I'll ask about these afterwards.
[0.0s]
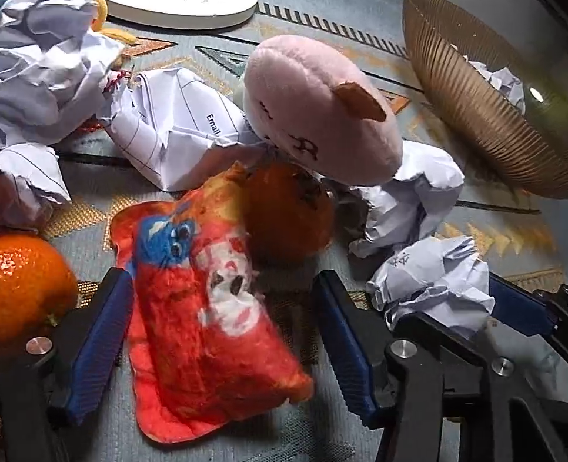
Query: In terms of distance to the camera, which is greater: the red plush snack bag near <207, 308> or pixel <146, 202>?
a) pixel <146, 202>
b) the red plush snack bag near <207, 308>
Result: a
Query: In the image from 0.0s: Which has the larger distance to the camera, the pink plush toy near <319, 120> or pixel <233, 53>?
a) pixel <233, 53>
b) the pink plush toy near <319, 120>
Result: a
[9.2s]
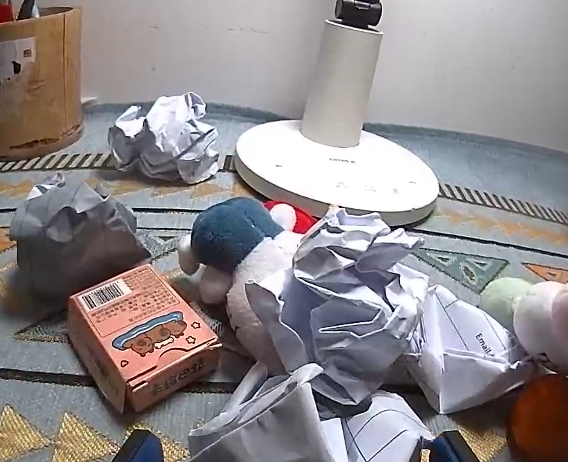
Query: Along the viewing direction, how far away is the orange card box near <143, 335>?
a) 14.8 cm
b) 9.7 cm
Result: a
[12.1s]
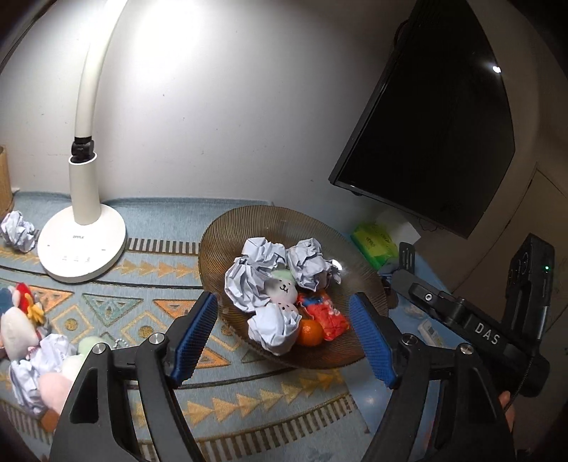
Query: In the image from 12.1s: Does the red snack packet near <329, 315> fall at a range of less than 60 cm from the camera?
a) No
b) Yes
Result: b
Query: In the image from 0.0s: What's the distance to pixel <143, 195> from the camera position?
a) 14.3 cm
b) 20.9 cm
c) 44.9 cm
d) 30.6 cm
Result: a
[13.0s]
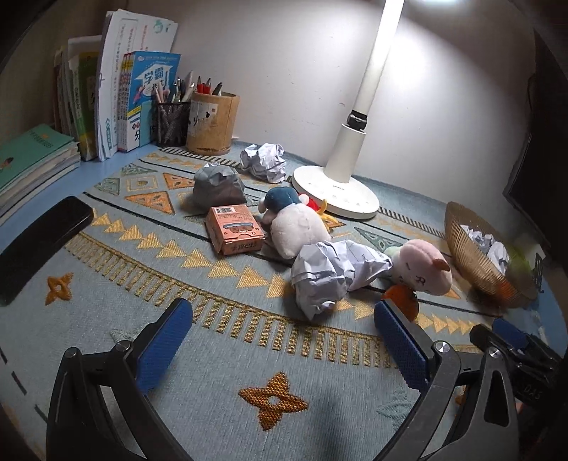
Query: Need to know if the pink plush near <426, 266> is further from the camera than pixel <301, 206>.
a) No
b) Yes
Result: a
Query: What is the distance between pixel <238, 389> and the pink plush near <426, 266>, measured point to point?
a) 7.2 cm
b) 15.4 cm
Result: b
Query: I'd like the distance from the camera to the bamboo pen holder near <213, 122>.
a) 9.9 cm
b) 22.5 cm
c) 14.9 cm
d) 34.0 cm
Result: d
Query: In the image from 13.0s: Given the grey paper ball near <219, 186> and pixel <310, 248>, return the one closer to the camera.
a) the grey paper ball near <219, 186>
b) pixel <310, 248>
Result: b
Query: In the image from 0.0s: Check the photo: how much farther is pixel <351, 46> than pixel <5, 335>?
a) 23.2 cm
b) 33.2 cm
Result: a
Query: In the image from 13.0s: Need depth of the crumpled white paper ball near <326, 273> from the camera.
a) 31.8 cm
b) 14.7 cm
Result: b
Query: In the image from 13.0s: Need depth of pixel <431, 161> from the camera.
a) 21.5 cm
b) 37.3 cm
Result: b
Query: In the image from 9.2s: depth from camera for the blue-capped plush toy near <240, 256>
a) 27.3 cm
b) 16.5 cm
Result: b
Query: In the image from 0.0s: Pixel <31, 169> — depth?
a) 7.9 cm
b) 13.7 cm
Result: a
